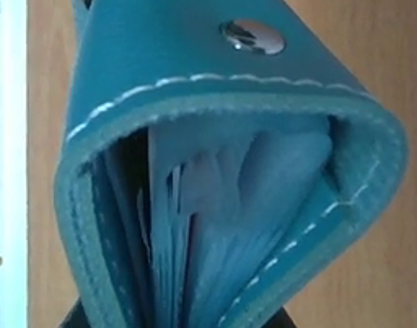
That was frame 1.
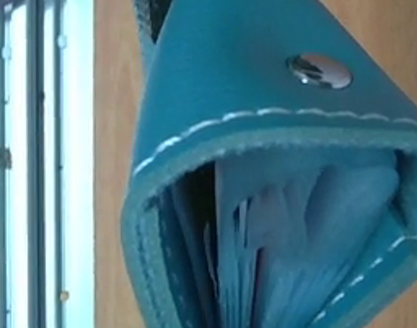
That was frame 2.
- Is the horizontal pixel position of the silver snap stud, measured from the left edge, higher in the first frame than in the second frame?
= no
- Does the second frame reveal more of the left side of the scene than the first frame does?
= yes
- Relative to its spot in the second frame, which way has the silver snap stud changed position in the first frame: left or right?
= left
